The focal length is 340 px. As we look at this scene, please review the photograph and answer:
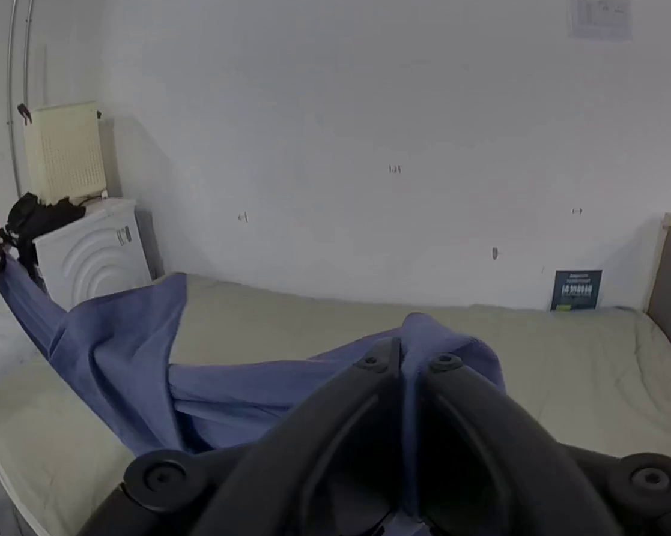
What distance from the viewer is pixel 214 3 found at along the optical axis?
1042 millimetres

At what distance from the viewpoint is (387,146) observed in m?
1.035

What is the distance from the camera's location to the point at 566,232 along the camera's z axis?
92.7 centimetres

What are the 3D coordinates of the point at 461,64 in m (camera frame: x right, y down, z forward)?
(0.358, -0.602, 0.835)

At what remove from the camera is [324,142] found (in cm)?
111.2

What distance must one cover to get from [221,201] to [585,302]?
1485 millimetres

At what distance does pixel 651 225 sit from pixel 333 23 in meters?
1.294

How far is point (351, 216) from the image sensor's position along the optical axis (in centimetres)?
119.1

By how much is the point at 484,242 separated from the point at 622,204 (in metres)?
0.494

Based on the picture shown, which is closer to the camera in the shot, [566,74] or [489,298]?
[566,74]

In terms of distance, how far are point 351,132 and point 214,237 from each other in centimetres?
80.4

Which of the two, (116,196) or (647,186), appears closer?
(647,186)

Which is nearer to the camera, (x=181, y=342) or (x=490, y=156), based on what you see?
(x=490, y=156)

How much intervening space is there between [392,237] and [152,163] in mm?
1212

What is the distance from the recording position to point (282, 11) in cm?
96.4

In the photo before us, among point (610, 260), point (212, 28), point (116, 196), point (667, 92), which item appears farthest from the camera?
point (116, 196)

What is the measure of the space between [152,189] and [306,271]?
91.6cm

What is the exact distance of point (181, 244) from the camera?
1.620m

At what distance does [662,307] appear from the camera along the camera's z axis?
0.722 metres

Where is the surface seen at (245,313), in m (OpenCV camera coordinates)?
(-0.327, 0.170, 1.225)

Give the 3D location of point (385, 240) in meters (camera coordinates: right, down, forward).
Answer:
(0.173, -0.095, 1.178)

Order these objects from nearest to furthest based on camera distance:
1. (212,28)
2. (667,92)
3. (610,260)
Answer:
(667,92), (610,260), (212,28)

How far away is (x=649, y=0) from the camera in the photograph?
481mm
